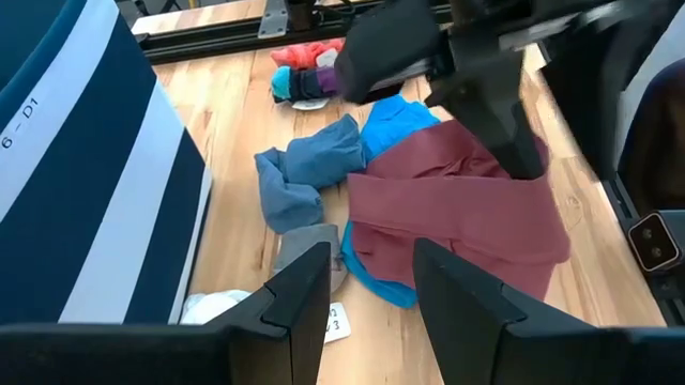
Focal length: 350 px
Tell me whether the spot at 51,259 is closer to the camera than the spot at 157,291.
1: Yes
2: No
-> 1
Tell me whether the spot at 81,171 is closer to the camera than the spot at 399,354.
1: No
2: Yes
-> 2
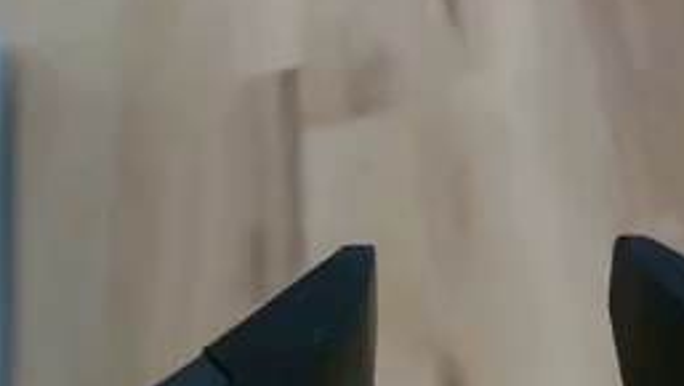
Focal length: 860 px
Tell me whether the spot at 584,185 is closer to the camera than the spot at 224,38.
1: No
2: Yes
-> 2
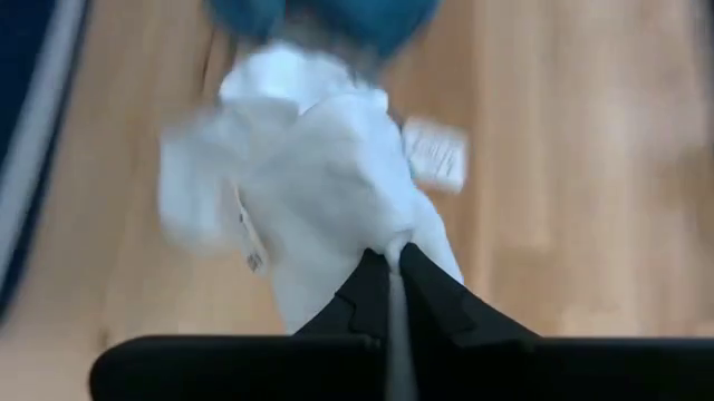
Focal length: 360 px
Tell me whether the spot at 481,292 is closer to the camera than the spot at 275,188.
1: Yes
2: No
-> 2
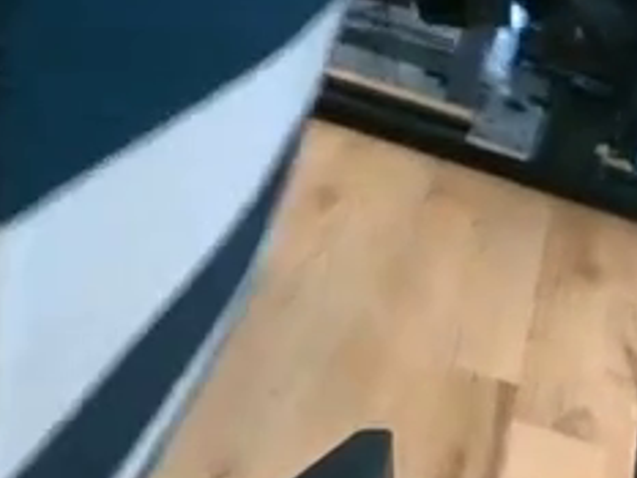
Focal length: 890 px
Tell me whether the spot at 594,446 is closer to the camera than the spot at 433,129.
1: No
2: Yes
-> 2
